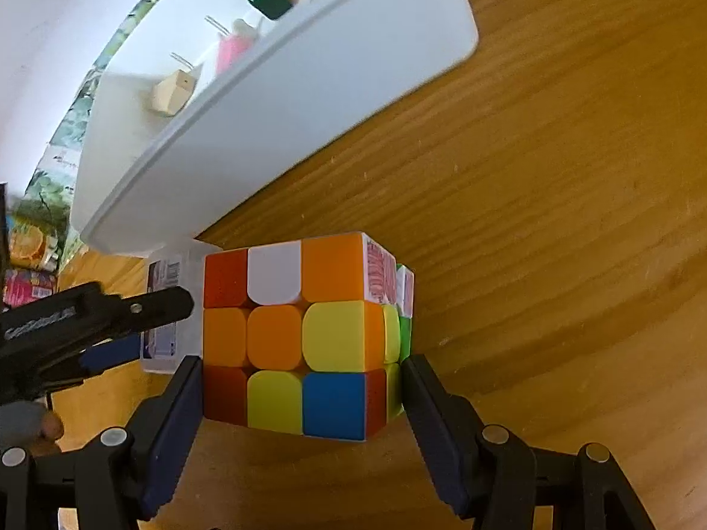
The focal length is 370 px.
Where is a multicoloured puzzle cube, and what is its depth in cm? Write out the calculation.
Position in the image: (308, 322)
Endpoints: (303, 433), (310, 239)
Span in the image = √((310 - 303)² + (433 - 239)²) = 194 px
Real span ≈ 5.5 cm
Depth = focal length × real span / span in the image = 370 × 5.5 / 194 = 10.5 cm
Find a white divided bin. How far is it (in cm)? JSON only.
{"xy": [395, 20], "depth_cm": 13.7}
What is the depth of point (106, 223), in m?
0.220
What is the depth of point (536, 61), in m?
0.144
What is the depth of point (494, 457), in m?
0.066
